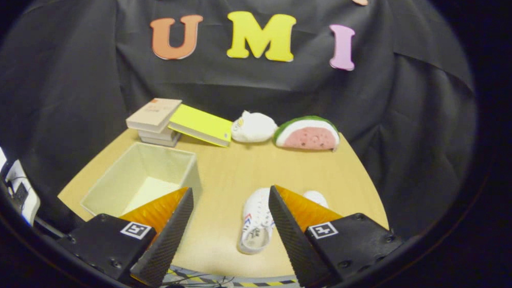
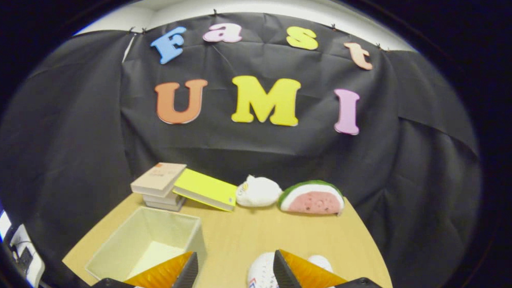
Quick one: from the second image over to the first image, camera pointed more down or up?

Down.

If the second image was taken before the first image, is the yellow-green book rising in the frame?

Yes.

